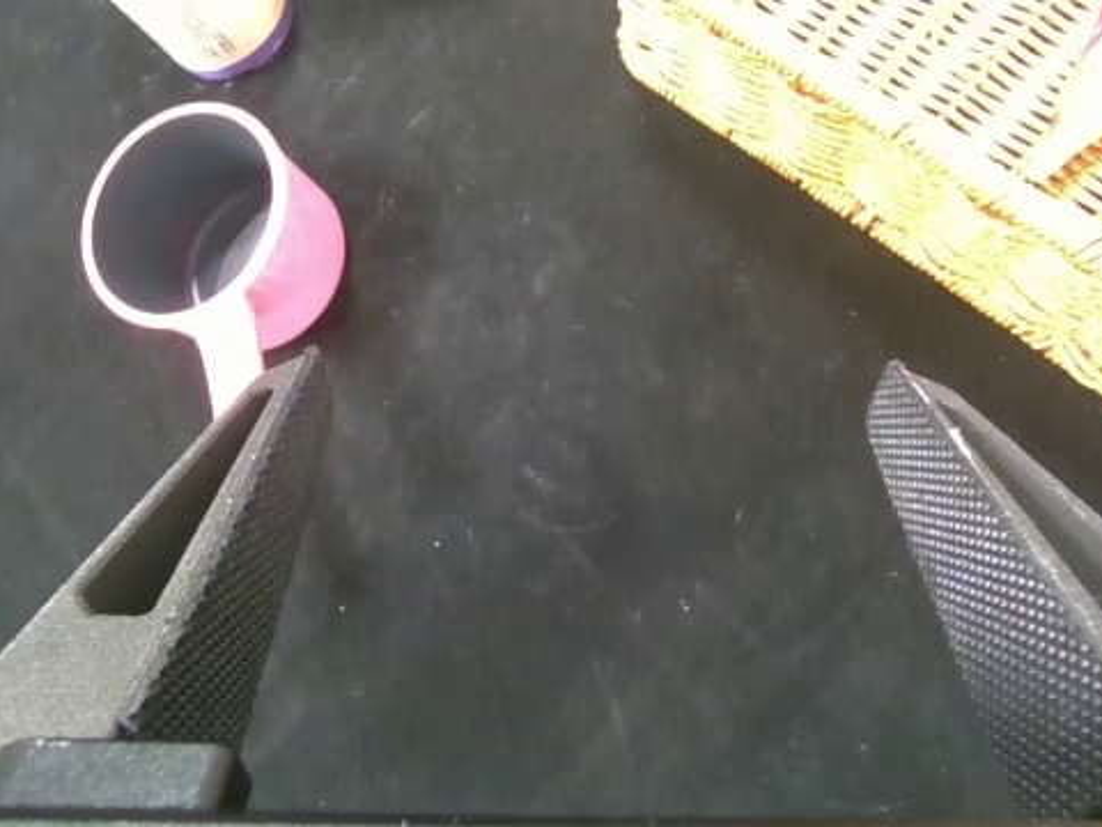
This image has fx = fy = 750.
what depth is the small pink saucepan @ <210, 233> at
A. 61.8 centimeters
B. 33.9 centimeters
B. 33.9 centimeters
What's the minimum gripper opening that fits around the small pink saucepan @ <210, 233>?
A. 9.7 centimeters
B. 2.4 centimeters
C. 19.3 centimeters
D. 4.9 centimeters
A. 9.7 centimeters
